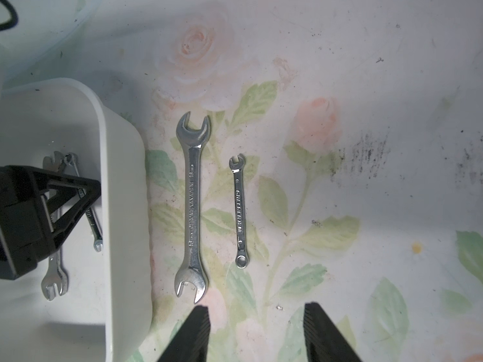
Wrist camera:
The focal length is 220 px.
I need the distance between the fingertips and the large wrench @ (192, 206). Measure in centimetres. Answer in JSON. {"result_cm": 14.0}
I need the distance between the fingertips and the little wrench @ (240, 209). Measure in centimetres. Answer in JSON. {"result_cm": 12.0}
